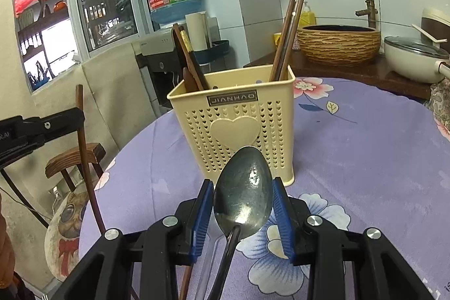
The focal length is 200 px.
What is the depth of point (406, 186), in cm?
20.9
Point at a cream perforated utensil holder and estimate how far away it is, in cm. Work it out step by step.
Pixel: (246, 111)
Edges: (180, 124), (293, 125)
Size in the image = sqrt((293 - 180)^2 + (125 - 124)^2) = 113 px
Actual size ≈ 13.2 cm
Depth = focal length * actual size / size in the image = 200 * 13.2 / 113 = 23.4 cm
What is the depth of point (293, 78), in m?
0.196
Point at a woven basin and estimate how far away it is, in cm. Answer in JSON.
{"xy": [334, 44], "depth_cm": 63.0}
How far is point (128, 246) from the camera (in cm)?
6.6
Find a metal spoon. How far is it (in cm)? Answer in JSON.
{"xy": [243, 203], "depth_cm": 11.2}
